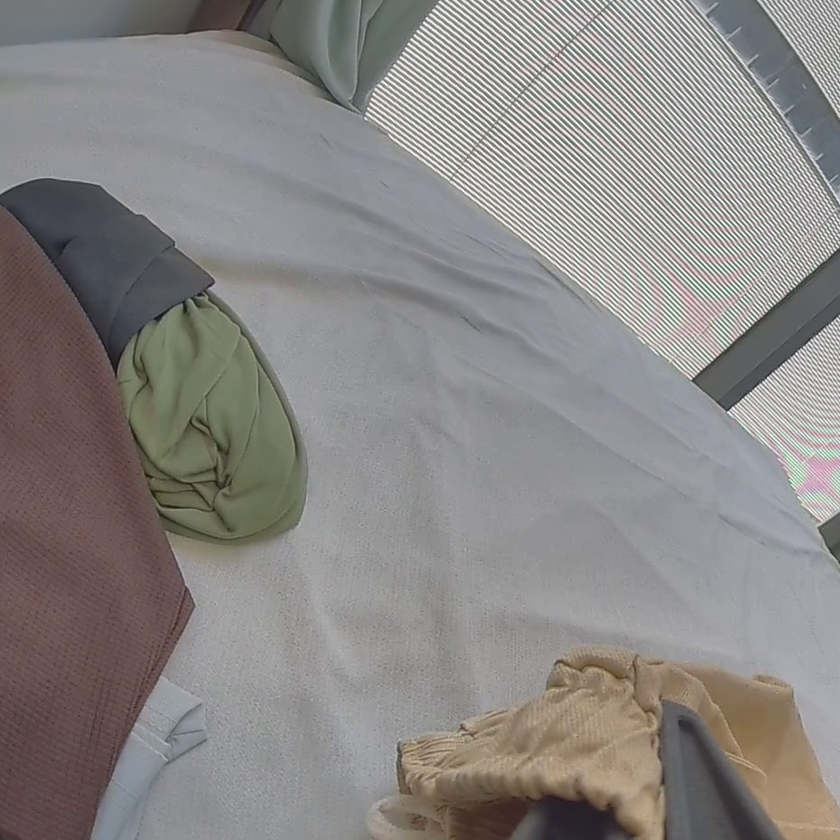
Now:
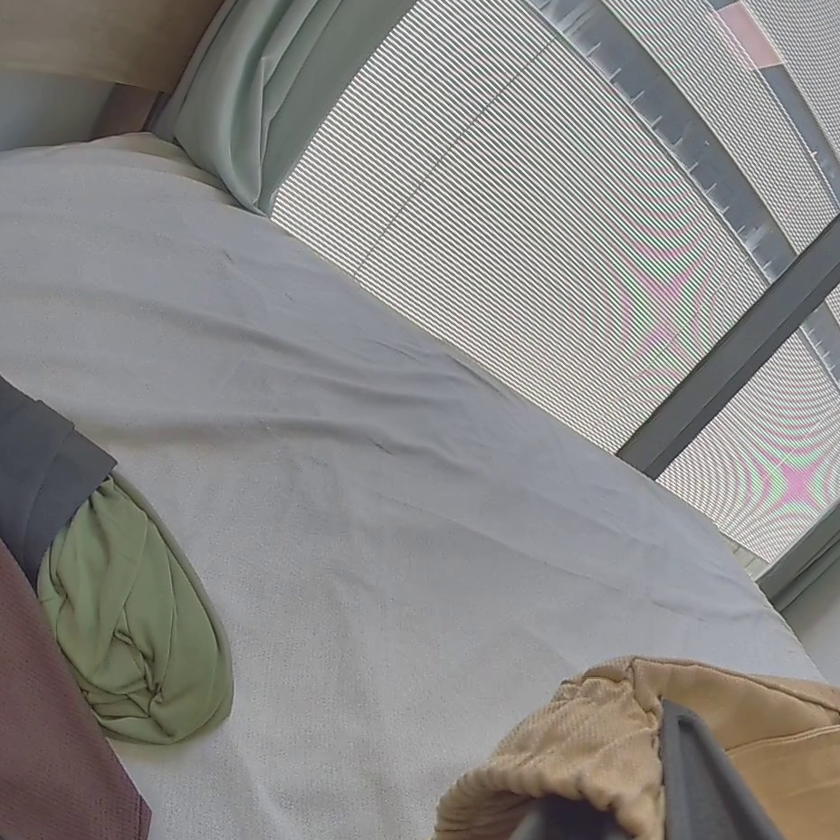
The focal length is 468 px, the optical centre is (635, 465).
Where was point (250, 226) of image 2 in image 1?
[345, 120]
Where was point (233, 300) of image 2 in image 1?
[330, 177]
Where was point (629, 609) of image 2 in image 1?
[696, 516]
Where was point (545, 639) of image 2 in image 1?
[615, 522]
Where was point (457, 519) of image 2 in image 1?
[538, 398]
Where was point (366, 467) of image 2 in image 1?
[453, 336]
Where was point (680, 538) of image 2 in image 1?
[748, 467]
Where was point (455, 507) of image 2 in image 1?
[537, 388]
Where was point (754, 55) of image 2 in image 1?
out of view
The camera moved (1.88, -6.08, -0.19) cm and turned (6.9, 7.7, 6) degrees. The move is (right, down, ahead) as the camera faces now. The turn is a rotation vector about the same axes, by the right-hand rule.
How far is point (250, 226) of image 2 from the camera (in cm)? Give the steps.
Match in image 1: (345, 120)
Lens distortion: too large to triangulate
Depth by eye ≈ 64.2 cm
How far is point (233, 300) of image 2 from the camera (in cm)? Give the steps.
Match in image 1: (330, 177)
Lens distortion: too large to triangulate
Depth by eye ≈ 45.9 cm
